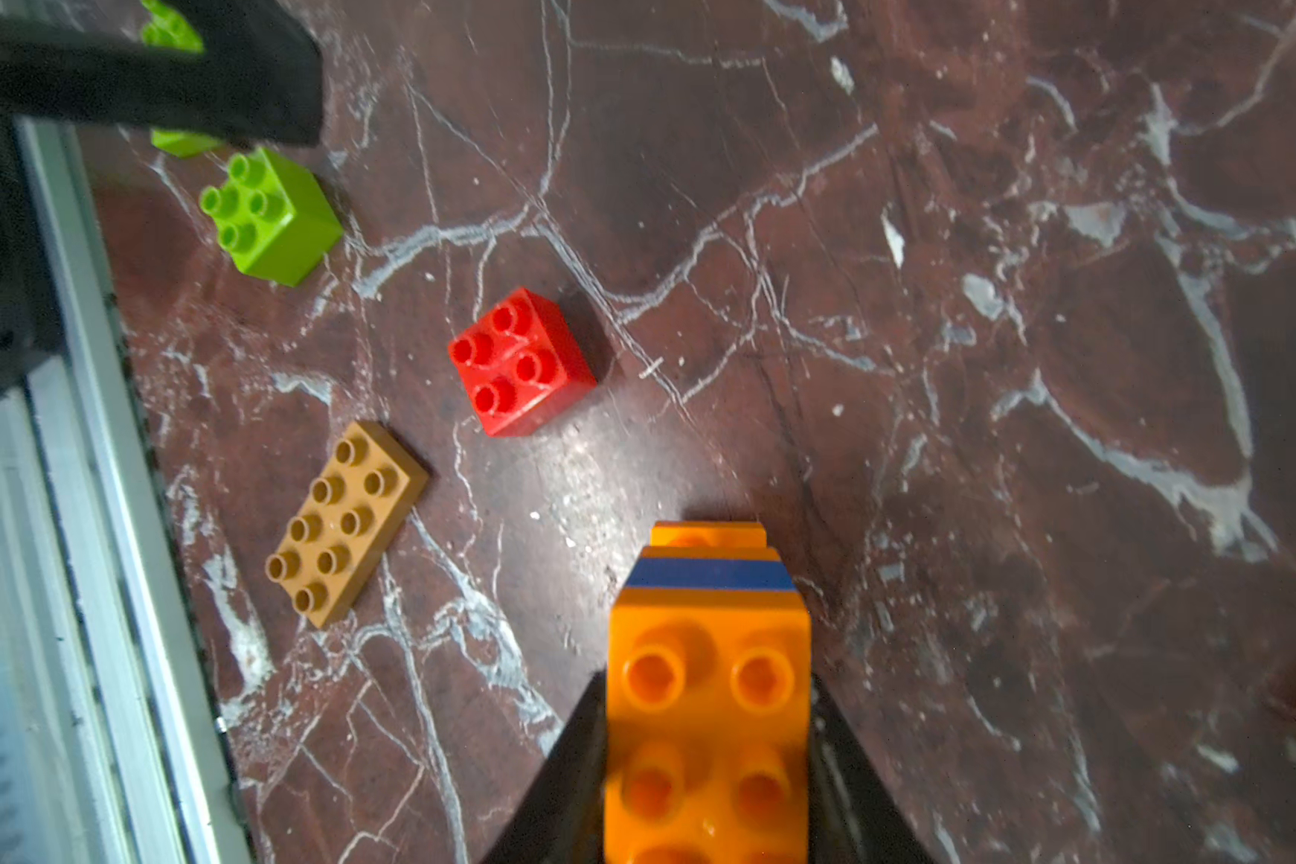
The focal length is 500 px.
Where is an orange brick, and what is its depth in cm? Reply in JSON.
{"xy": [364, 490], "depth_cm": 17.0}
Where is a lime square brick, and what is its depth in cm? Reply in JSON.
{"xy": [280, 229], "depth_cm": 17.8}
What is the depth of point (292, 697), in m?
0.19
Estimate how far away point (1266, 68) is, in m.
0.12
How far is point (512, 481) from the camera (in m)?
0.17
